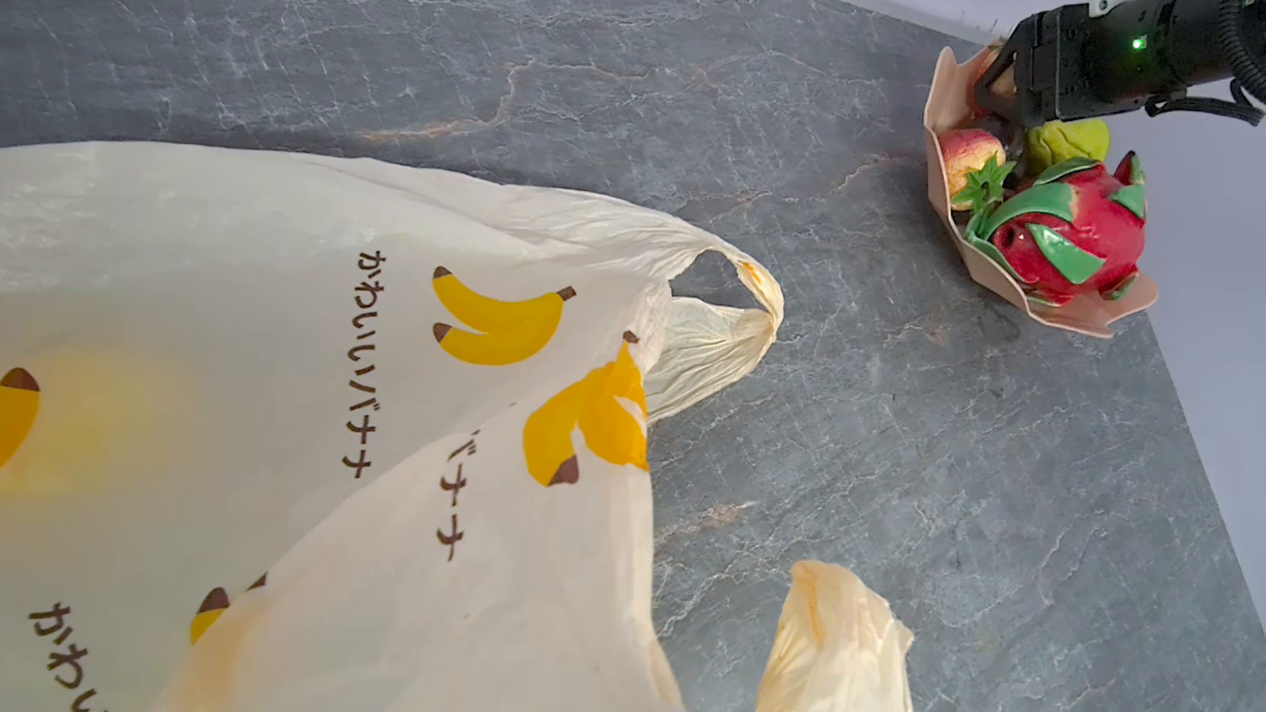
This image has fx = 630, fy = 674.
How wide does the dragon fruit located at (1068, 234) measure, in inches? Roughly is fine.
around 5 inches
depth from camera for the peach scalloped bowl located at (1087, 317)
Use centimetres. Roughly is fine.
around 50 centimetres
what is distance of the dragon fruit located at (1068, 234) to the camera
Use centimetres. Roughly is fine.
around 46 centimetres
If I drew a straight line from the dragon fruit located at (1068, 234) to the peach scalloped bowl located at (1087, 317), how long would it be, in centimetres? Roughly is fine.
around 7 centimetres
